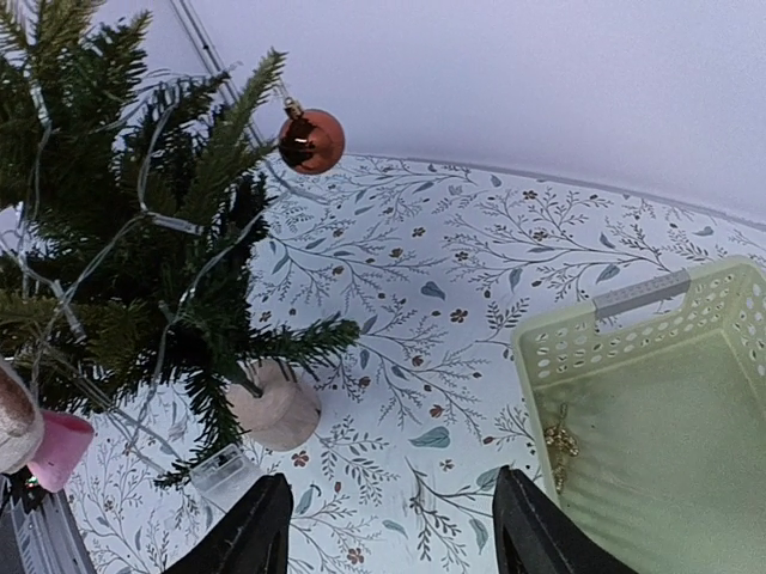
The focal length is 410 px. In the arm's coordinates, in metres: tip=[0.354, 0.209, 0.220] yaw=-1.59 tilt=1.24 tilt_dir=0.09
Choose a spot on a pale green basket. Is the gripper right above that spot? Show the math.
Pale green basket: pixel (663, 394)
Where the gripper would land: (485, 559)
Offset right in the picture ≈ 0.161 m
Offset up in the picture ≈ 0.093 m
Picture right, in the arm's axes = (cos(yaw), sin(yaw)) = (cos(-1.59), sin(-1.59)) = (-0.019, -1.000)
Picture up, in the arm's axes = (-sin(yaw), cos(yaw)) = (1.000, -0.019)
Move = offset right · picture right + offset up · picture up = 0.161 · (-0.019, -1.000) + 0.093 · (1.000, -0.019) = (0.090, -0.163) m
Target = tip + move = (0.354, 0.209) + (0.090, -0.163) = (0.444, 0.046) m
Distance to move = √(0.090² + (-0.163)²) = 0.186 m
Lined up (within 0.02 m)? 0.186 ≥ 0.02, so no
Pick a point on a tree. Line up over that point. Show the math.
Tree: pixel (102, 154)
Where the gripper would land: (485, 559)
Offset right in the picture ≈ -0.107 m
Offset up in the picture ≈ 0.120 m
Picture right, in the arm's axes = (cos(yaw), sin(yaw)) = (cos(-1.59), sin(-1.59)) = (-0.019, -1.000)
Picture up, in the arm's axes = (-sin(yaw), cos(yaw)) = (1.000, -0.019)
Move = offset right · picture right + offset up · picture up = -0.107 · (-0.019, -1.000) + 0.120 · (1.000, -0.019) = (0.122, 0.105) m
Target = tip + move = (0.354, 0.209) + (0.122, 0.105) = (0.476, 0.314) m
Distance to move = √(0.122² + 0.105²) = 0.161 m
Lined up before the move (within 0.02 m)? 0.161 ≥ 0.02, so no
